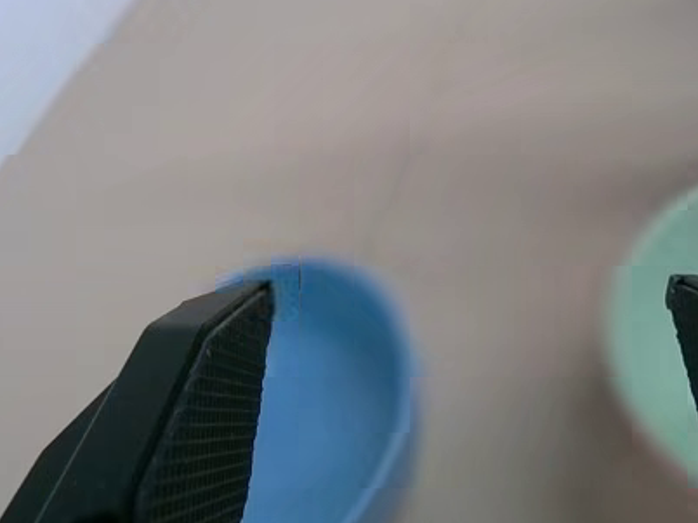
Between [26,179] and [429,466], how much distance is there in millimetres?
475

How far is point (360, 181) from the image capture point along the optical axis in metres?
0.40

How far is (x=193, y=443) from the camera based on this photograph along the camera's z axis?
0.07 metres

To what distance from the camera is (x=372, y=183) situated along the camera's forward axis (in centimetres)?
39.5

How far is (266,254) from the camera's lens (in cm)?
40.0

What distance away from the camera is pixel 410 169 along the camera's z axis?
1.271 ft

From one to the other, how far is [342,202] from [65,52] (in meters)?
0.46

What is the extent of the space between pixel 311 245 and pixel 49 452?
0.32 metres

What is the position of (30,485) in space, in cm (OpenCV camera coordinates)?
(-2.9, 2.0, 6.5)

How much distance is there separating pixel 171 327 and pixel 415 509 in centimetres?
20.9

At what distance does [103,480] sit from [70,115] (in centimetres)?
64.3

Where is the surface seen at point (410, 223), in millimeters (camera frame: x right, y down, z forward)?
(33, -21, 363)

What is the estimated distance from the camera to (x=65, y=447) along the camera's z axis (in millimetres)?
68

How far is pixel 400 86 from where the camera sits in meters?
0.44

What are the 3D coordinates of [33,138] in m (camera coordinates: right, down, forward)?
(-0.288, -0.114, 0.648)

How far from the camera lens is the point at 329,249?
37.9cm

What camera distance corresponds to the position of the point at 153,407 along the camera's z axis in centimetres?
6.9
